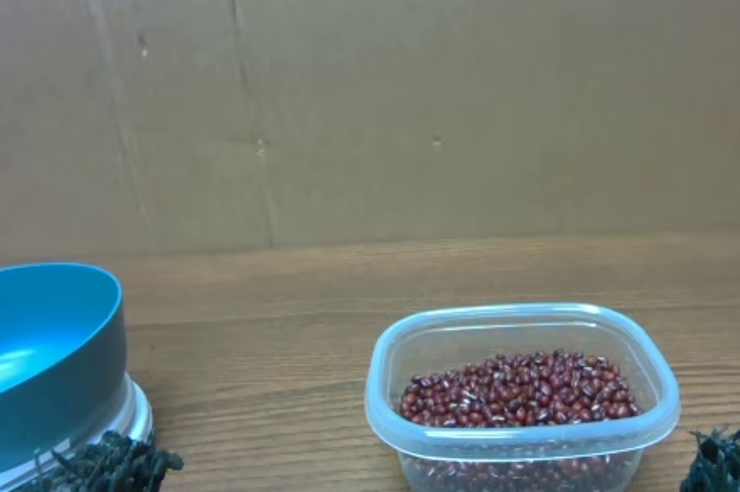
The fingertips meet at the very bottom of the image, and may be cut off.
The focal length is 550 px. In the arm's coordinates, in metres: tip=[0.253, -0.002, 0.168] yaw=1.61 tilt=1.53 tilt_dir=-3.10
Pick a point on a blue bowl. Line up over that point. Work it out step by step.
Blue bowl: pixel (5, 332)
Where the gripper would land: below the image
Error right in the image ≈ -0.292 m
Error up in the image ≈ 0.236 m
Image right, in the arm's axes = (cos(yaw), sin(yaw)) = (cos(1.61), sin(1.61)) = (-0.039, 0.999)
Image up, in the arm's axes = (-sin(yaw), cos(yaw)) = (-0.999, -0.039)
Move = error right × image right + error up × image up = -0.292 × (-0.039, 0.999) + 0.236 × (-0.999, -0.039) = (-0.224, -0.301) m
Target = tip + move = (0.253, -0.002) + (-0.224, -0.301) = (0.029, -0.303) m
Length of the move = √((-0.224)² + (-0.301)²) = 0.375 m
Already lined up (within 0.02 m)? 0.375 ≥ 0.02, so no
